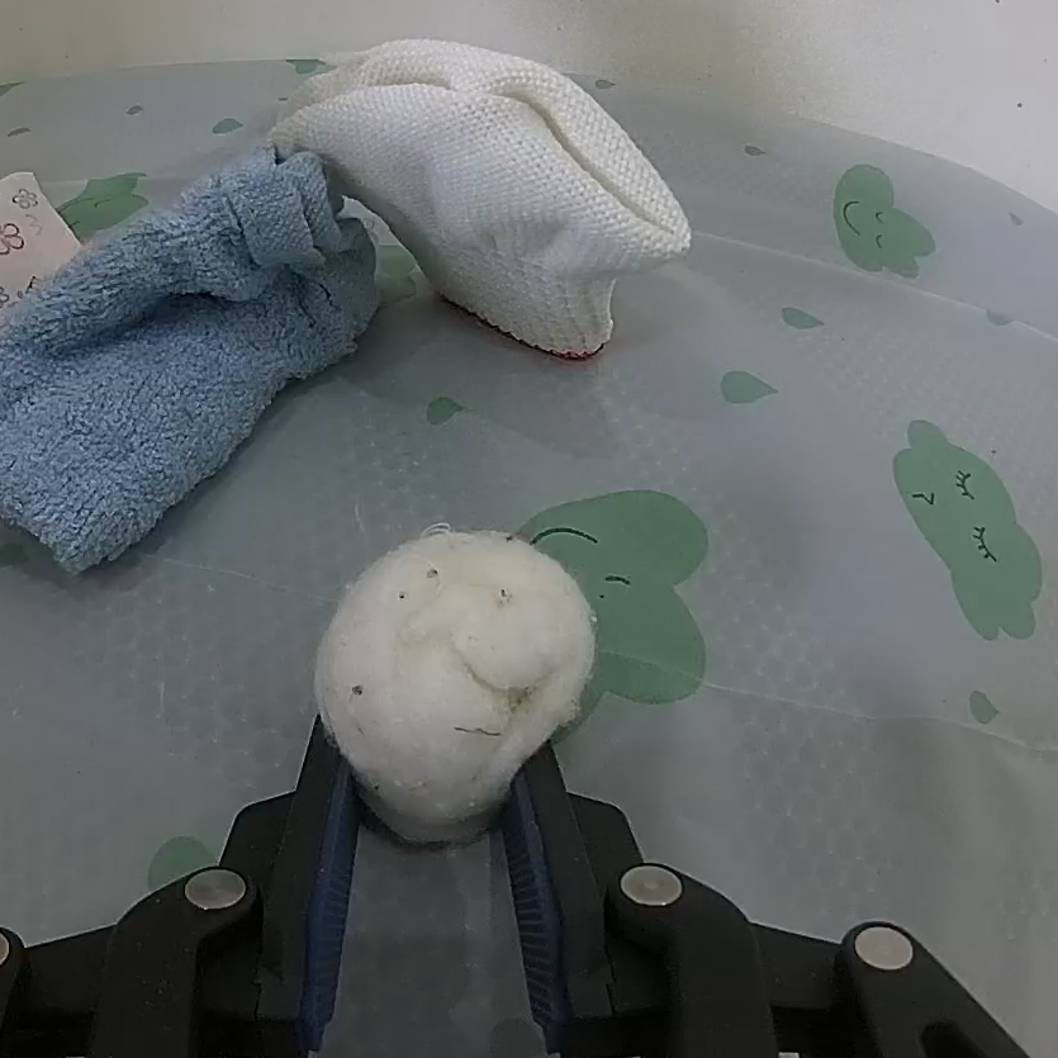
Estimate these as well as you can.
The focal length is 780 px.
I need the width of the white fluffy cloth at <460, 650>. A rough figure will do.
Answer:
about 3 cm
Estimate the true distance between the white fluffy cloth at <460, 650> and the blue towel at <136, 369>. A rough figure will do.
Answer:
about 9 cm
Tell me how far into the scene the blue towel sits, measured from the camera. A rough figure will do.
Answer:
about 15 cm
